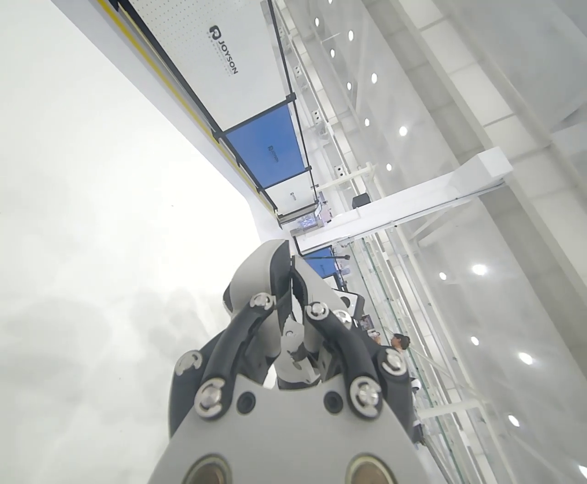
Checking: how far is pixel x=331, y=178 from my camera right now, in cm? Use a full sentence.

Looking through the camera, pixel x=331, y=178 is about 540.9 cm away.

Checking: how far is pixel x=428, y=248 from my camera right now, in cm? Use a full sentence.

Looking through the camera, pixel x=428, y=248 is about 469.2 cm away.

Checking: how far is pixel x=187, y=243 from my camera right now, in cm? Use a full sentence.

Looking through the camera, pixel x=187, y=243 is about 34.3 cm away.

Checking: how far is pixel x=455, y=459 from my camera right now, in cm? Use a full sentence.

Looking through the camera, pixel x=455, y=459 is about 433.7 cm away.

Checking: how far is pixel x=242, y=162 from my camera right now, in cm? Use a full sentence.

Looking through the camera, pixel x=242, y=162 is about 262.2 cm away.

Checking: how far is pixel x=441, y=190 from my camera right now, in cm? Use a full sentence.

Looking through the camera, pixel x=441, y=190 is about 310.8 cm away.

